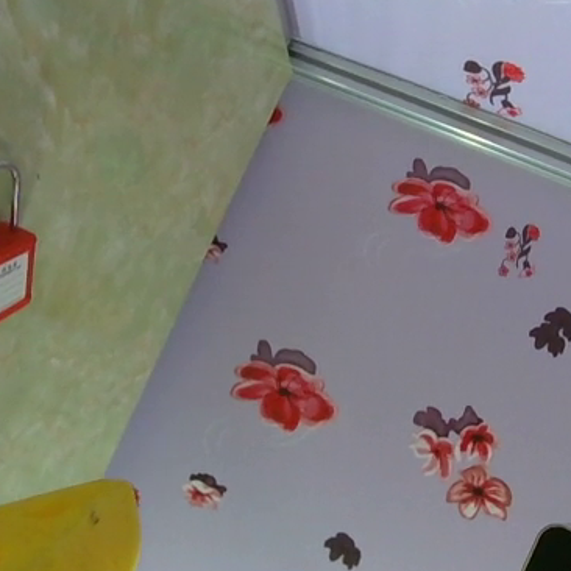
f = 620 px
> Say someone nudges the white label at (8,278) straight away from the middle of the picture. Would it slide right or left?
Left.
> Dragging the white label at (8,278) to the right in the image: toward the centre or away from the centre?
Toward the centre.
